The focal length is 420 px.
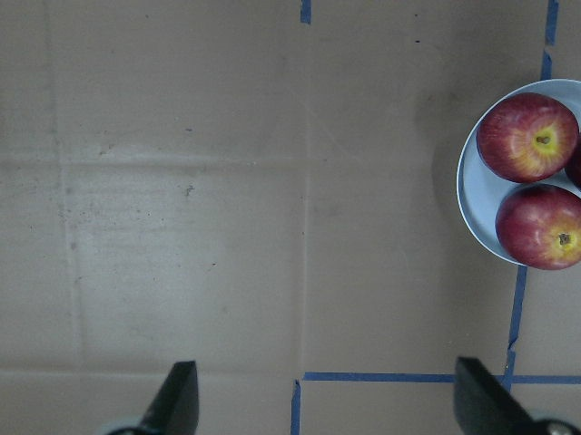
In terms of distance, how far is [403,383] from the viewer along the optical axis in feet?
1.54

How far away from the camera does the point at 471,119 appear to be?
0.42 metres

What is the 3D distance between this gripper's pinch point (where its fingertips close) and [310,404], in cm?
35.3

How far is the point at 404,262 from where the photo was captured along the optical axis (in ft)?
1.46

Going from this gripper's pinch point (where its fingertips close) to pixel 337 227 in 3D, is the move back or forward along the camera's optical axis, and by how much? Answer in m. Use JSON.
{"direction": "forward", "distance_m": 0.278}

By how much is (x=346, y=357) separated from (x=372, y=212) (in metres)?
0.17

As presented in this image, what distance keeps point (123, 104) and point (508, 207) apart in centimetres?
38.7

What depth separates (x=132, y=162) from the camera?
16.72 inches

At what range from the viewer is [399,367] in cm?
46.7

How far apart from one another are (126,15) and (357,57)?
8.82 inches

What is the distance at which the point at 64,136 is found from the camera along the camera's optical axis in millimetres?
420

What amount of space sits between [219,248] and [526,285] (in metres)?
0.33

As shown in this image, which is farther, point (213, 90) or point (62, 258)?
point (62, 258)

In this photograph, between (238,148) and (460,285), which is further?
(460,285)

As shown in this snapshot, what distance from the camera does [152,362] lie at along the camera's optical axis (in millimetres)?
467

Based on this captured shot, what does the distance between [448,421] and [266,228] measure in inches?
12.08

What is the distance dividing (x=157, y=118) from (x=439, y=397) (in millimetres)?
430

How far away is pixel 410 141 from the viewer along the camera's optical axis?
42.1 cm

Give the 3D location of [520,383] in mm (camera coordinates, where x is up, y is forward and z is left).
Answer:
(-191, 471, -253)

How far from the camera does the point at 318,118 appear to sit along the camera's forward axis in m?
0.42

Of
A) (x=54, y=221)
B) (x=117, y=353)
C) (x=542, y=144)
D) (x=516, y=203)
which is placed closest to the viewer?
(x=542, y=144)

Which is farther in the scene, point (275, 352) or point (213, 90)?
point (275, 352)

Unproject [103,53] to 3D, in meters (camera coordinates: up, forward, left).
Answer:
(0.157, 0.405, 0.186)

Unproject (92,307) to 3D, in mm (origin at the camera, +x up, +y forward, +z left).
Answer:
(-101, 454, 221)

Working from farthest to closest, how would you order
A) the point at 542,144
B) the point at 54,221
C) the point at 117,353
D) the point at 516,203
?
the point at 117,353, the point at 54,221, the point at 516,203, the point at 542,144

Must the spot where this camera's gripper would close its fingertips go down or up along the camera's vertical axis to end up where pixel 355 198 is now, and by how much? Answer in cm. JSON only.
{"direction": "up", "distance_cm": 7.6}

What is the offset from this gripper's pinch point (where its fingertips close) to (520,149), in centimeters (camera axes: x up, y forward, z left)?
(11.6, 19.4, -17.9)
